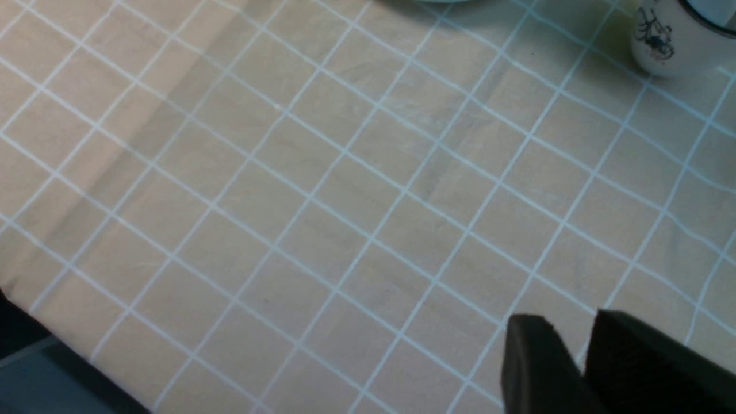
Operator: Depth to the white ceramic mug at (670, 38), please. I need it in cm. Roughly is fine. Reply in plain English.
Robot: The scene depth at the white ceramic mug at (670, 38) is 31 cm.
